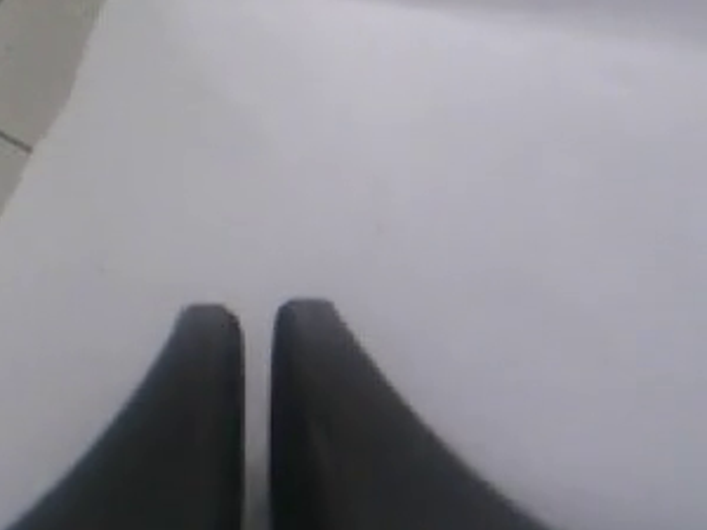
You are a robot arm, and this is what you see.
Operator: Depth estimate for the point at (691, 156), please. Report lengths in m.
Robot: roughly 0.144 metres
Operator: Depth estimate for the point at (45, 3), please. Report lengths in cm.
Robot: roughly 17.0 centimetres
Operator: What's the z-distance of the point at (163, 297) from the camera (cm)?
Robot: roughly 14.6 centimetres
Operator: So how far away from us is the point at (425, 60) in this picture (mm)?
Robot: roughly 157 millimetres
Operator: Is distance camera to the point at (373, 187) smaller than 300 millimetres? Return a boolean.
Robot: true
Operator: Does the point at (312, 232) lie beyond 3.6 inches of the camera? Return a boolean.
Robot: true
